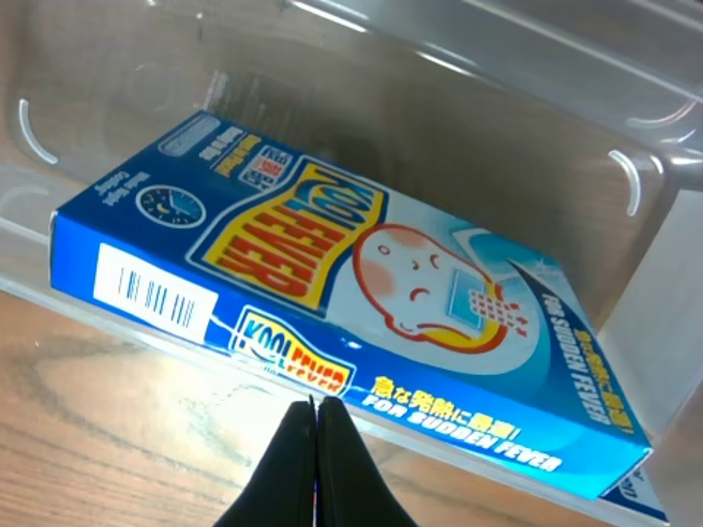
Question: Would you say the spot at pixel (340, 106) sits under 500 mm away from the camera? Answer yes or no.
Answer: yes

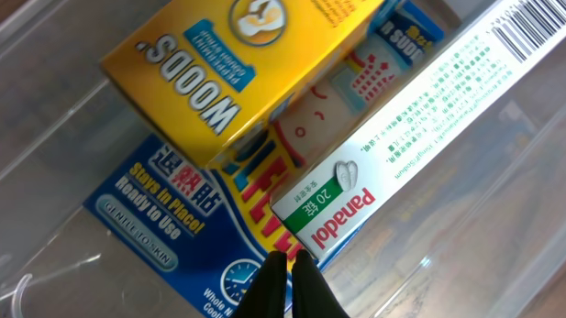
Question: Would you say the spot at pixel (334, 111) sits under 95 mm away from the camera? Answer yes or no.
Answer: no

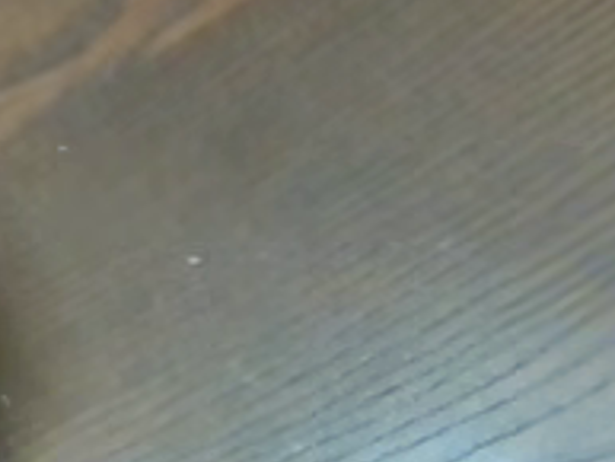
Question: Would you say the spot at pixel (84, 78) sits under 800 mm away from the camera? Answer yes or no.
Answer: yes

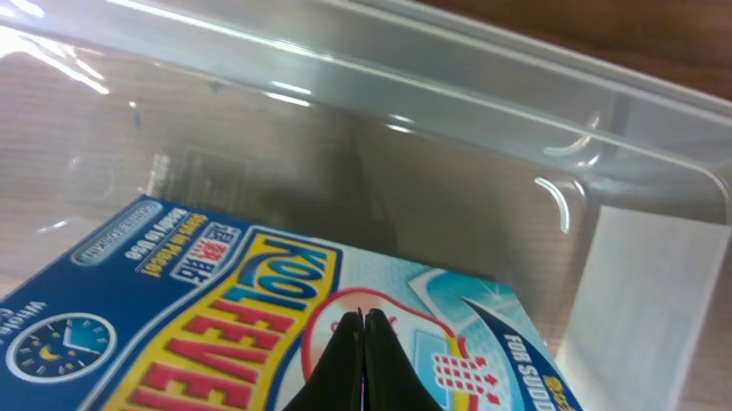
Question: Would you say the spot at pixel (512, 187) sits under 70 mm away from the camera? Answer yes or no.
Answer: no

